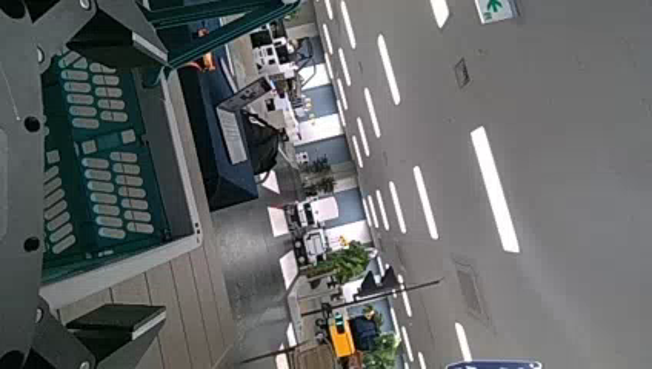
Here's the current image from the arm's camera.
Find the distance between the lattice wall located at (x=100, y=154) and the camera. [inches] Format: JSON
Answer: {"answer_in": 13.1}
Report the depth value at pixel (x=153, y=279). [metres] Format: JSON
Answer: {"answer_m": 0.553}
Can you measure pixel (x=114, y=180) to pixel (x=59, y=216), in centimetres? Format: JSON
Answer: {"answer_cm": 5.9}
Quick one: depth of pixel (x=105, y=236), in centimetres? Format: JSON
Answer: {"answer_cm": 33.2}
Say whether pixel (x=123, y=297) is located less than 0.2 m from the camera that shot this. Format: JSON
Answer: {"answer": false}
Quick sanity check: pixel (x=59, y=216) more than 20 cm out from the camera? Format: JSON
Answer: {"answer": true}
